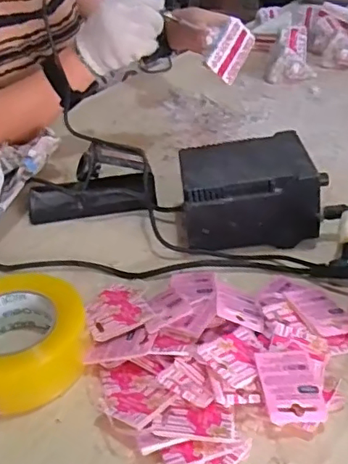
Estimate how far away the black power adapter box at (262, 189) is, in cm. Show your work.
Edge pixels: (181, 183), (327, 183)
True span ≈ 16.5 cm
Span in pixels = 327 - 181 = 146 px
Focal length ≈ 560 px
Distance from the camera = focal length · true span / span in pixels = 560 · 16.5 / 146 = 63.3 cm
